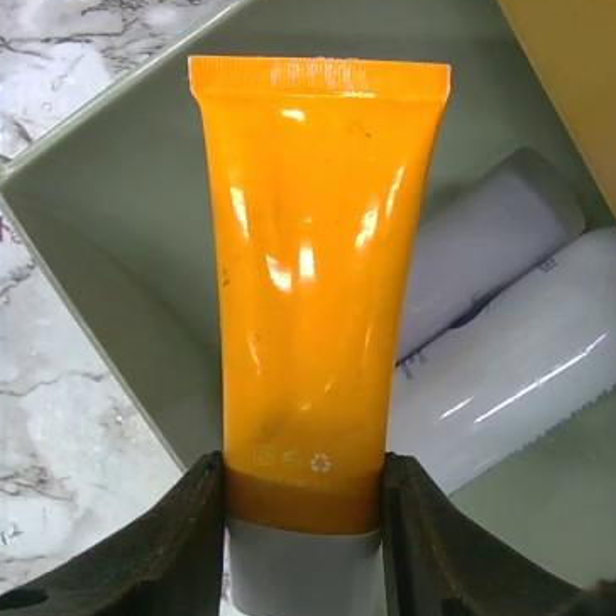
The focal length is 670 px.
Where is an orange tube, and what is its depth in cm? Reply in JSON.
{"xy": [317, 141], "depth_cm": 10.9}
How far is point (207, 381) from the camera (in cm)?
21.3
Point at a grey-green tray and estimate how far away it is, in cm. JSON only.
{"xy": [107, 200], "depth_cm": 17.9}
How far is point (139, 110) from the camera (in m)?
0.16
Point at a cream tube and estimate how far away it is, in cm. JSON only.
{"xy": [577, 324], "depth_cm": 18.9}
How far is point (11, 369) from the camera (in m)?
0.25
